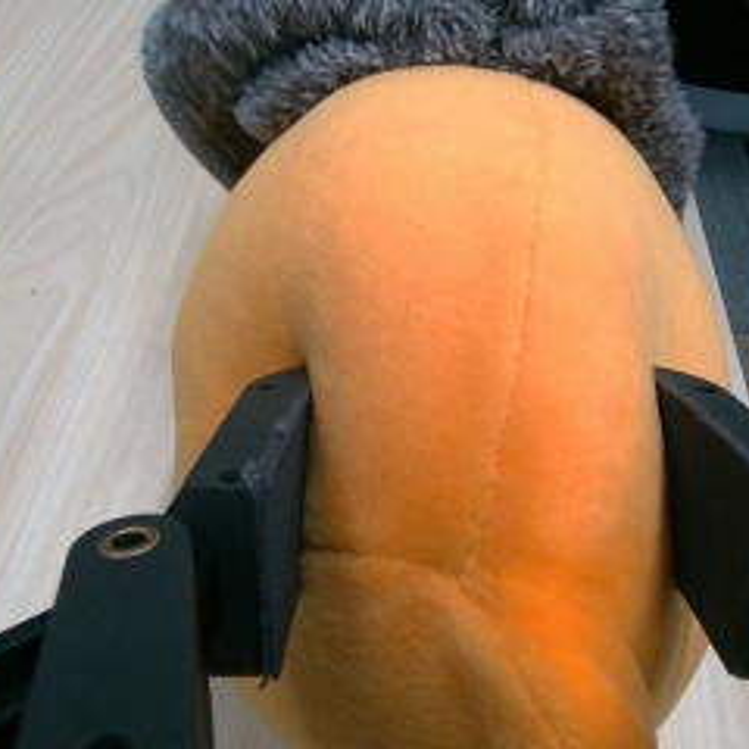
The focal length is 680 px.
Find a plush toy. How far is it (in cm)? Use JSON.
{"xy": [447, 257], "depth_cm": 8.8}
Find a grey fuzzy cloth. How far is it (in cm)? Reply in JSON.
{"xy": [244, 57], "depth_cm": 14.2}
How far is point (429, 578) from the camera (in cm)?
8.3
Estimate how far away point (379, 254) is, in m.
0.089
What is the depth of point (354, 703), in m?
0.084
